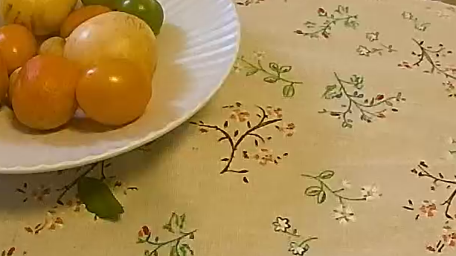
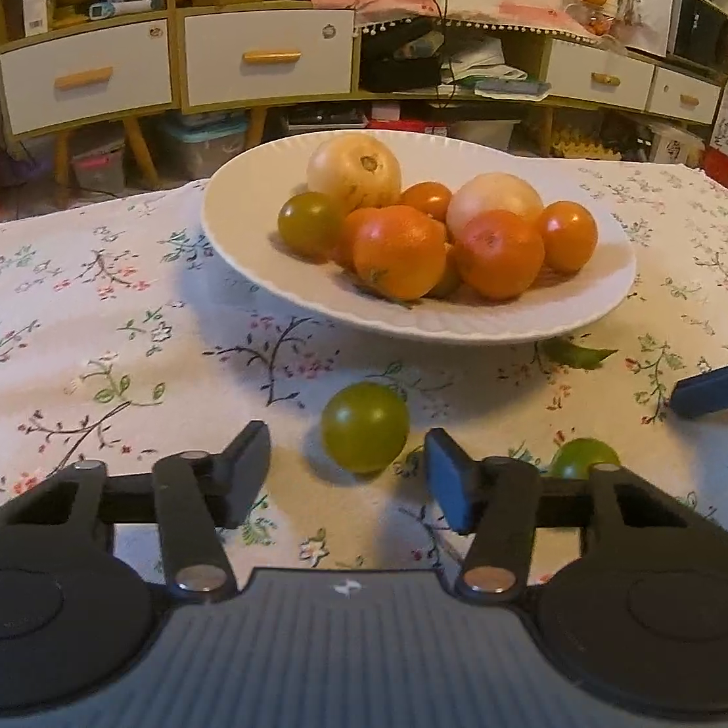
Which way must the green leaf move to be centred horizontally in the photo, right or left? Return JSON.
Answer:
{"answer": "left"}
